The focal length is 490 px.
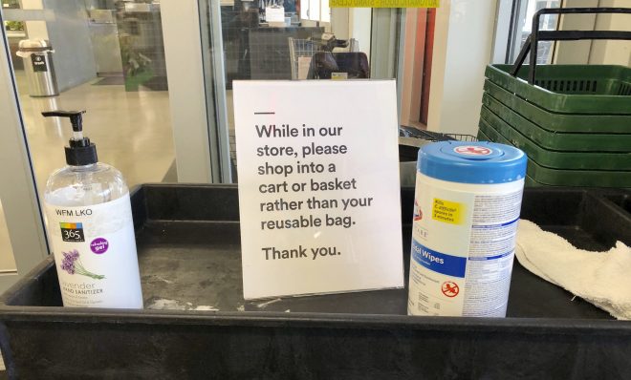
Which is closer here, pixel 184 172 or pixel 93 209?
pixel 93 209

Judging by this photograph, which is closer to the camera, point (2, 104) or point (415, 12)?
point (2, 104)

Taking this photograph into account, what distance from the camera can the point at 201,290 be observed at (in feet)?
2.41

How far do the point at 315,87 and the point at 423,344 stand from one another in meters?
0.39

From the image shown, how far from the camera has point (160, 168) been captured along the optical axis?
3.34 m

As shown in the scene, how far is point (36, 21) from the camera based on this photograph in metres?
1.97

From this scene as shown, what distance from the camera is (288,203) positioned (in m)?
0.73

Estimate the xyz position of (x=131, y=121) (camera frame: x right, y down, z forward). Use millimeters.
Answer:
(-1383, -514, 3691)

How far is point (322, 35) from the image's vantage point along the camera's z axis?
2104 mm

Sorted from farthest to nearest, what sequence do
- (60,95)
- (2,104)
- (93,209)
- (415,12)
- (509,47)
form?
(415,12) > (60,95) > (509,47) > (2,104) > (93,209)

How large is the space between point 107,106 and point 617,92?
2741 mm

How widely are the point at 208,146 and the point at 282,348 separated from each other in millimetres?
1370

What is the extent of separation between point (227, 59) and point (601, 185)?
54.2 inches

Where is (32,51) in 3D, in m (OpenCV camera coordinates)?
(-1.15, -0.57, 2.00)

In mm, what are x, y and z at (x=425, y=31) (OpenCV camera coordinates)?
(985, -1411, 4383)

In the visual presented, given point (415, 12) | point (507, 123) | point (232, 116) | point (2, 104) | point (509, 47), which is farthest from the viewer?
point (415, 12)

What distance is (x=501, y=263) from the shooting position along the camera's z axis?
57 cm

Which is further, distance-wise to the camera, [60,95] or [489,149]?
[60,95]

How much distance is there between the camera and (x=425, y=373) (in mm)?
549

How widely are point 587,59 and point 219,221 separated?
5.00 feet

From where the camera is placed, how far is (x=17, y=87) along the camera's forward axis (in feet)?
6.15

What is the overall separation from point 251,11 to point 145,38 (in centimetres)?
46

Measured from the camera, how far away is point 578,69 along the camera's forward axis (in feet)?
3.91
